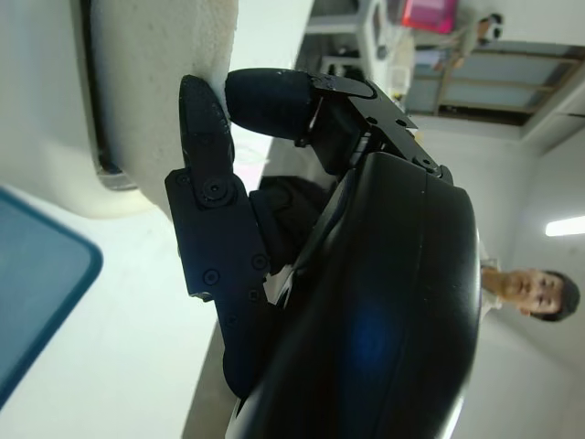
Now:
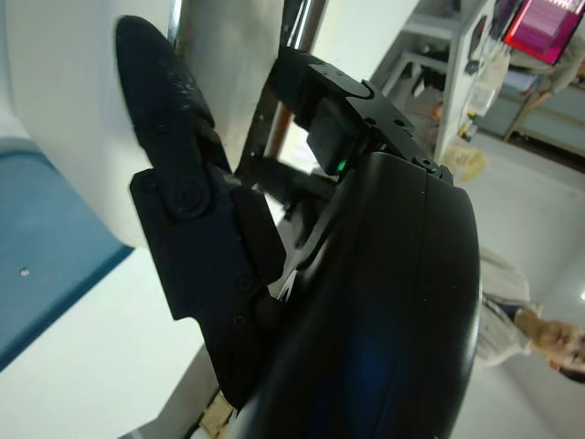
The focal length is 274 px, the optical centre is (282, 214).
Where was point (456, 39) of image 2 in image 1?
[360, 30]
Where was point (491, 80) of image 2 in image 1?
[403, 61]
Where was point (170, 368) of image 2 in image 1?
[172, 401]
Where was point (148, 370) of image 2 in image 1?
[148, 408]
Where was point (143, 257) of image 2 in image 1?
[110, 280]
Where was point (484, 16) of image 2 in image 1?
[378, 4]
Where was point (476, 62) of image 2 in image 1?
[384, 47]
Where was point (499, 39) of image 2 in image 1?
[399, 24]
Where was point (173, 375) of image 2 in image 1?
[177, 409]
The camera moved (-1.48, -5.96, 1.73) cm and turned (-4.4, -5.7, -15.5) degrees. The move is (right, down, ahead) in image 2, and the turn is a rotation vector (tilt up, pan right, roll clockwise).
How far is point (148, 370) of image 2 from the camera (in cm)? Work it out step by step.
In image 1: (148, 408)
Lens distortion: small
With the camera's turn undone = (148, 408) rotated by (4.4, 5.7, 15.5) degrees = (146, 335)
Parallax in y = 335 - 370 = -35 px
Pixels from centre = 335 - 214 = 121 px
Depth = (focal length * move down - pixels from centre * move ahead) / parallax = (274 * (-5.96) - 121 * 1.73) / (-35) = (-1633.04 - 209.33) / (-35) = -1842.37 / (-35) = 52.6 cm
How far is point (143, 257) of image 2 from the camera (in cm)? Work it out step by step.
In image 1: (110, 280)
Lens distortion: small
With the camera's turn undone = (110, 280) rotated by (4.4, 5.7, 15.5) degrees = (139, 214)
Parallax in y = 214 - 257 = -43 px
Pixels from centre = 214 - 214 = 0 px
Depth = (focal length * move down - pixels from centre * move ahead) / parallax = (274 * (-5.96) - 0 * 1.73) / (-43) = (-1633.04 - 0) / (-43) = -1633.04 / (-43) = 38.0 cm
